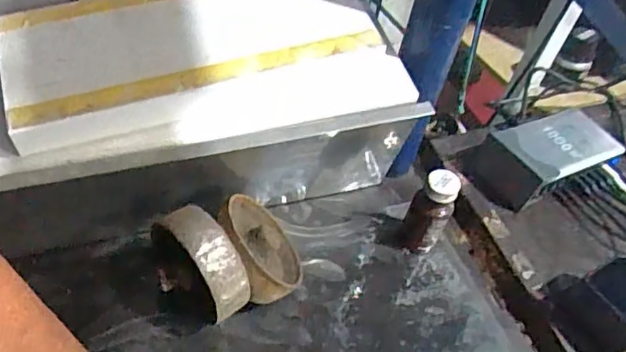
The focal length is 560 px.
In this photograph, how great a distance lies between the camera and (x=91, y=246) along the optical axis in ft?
1.69

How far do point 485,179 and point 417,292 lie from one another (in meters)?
0.15

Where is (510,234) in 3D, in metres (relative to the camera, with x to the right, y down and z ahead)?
(0.187, 0.058, 0.573)

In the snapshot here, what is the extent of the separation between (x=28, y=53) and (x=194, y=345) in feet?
0.91

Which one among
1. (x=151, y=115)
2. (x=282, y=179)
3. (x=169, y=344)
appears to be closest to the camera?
(x=151, y=115)

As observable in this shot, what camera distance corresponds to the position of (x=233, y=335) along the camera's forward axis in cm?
48.0

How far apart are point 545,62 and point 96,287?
55.9cm

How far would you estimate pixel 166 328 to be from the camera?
1.559 feet

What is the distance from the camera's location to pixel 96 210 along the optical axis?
0.51m

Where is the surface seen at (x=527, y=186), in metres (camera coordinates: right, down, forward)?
(0.207, 0.012, 0.589)

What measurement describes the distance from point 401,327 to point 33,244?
0.35 meters

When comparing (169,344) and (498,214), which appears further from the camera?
(498,214)

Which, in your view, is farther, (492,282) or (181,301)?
(492,282)

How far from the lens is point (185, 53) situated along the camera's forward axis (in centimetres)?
45.1

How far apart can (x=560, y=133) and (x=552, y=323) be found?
0.670 feet

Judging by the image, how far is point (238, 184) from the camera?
1.691 feet

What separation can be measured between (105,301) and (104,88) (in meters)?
0.20

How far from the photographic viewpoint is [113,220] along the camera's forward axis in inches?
20.32

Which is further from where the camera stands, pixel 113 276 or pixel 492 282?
pixel 492 282

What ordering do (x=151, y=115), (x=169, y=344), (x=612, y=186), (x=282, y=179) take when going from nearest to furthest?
(x=151, y=115) < (x=169, y=344) < (x=282, y=179) < (x=612, y=186)

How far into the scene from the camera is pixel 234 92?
441 millimetres

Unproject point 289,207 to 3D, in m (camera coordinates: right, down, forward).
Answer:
(-0.026, 0.033, 0.580)

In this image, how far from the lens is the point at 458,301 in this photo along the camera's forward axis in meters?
0.54
